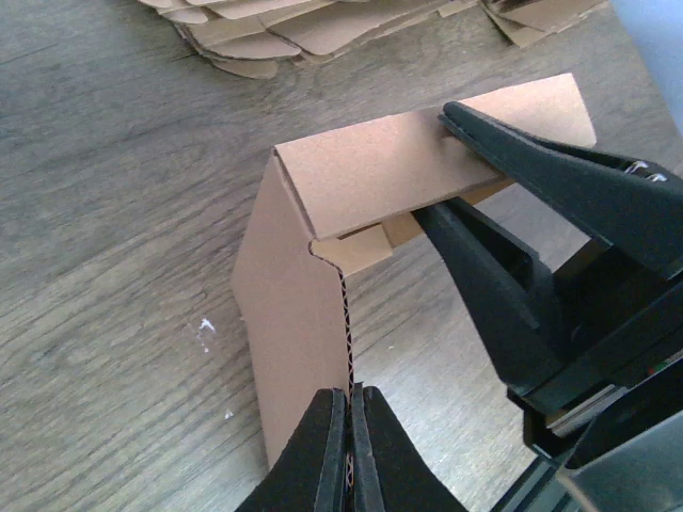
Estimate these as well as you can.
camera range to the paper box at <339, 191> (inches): 5
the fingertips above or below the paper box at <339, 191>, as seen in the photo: below
